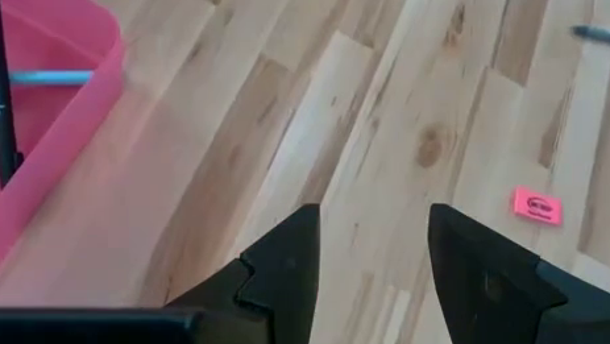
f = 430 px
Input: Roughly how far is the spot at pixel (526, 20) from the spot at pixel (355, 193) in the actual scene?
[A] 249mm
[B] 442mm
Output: [A]
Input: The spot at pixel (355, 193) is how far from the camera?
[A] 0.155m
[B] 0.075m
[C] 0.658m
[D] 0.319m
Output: [D]
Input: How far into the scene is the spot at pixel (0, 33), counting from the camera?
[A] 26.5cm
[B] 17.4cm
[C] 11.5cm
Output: [A]
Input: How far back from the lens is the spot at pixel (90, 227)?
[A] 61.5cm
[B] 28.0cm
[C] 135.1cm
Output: [B]
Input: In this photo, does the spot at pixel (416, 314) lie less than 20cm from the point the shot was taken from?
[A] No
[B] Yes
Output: [A]
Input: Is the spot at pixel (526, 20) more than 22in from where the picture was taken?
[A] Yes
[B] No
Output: [B]
